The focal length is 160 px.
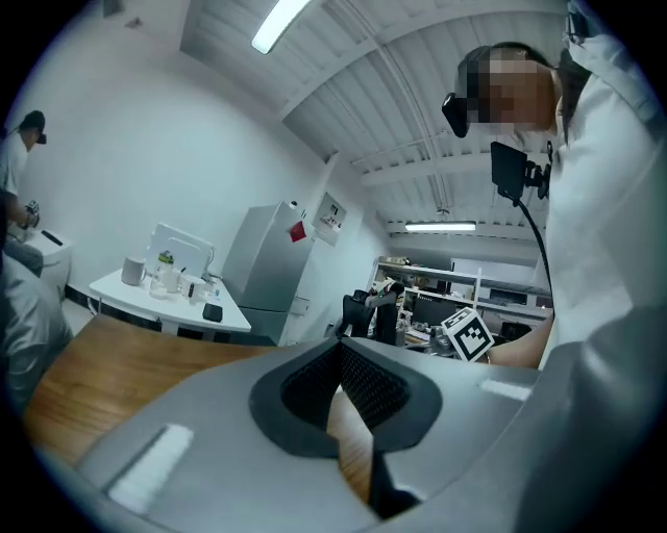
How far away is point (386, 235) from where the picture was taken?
147.38 inches

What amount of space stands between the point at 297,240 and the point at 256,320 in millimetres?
738

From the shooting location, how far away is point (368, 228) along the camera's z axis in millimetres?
3123

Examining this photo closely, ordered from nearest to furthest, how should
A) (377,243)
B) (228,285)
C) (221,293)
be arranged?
(221,293), (228,285), (377,243)

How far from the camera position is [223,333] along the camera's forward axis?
0.894 m

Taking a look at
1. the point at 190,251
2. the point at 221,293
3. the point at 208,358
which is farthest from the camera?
the point at 221,293

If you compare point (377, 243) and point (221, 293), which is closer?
point (221, 293)

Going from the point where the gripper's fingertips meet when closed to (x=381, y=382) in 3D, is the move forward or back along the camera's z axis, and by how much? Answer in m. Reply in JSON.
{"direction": "back", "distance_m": 0.044}

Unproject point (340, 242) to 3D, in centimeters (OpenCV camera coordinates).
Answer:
(6.9, -29.8, 226.6)

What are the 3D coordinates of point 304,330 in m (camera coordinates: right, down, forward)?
(-0.408, 0.909, 1.972)

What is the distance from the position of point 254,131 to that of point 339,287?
2347 millimetres

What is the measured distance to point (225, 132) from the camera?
1.148m

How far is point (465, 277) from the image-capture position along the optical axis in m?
2.231

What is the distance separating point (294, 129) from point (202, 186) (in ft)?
4.574

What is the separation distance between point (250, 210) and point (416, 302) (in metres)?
2.548

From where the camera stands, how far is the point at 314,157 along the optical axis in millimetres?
1992

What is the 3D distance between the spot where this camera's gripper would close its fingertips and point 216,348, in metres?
0.487

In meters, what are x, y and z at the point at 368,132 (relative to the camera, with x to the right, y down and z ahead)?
(0.416, -1.647, 1.635)

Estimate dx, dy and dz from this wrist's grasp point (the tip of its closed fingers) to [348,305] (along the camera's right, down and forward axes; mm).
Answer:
(176, 554, 2045)

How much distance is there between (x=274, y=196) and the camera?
166.9cm

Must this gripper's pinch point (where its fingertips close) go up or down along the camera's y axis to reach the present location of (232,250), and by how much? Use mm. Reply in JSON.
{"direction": "up", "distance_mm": 166}

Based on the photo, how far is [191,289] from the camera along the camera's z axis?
48.6cm

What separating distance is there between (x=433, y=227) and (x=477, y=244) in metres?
1.352

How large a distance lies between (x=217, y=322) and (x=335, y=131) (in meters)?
2.399

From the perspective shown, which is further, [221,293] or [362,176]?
[362,176]

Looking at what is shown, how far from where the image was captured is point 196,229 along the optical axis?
114.8cm

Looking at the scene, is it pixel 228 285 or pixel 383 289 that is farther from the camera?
pixel 383 289
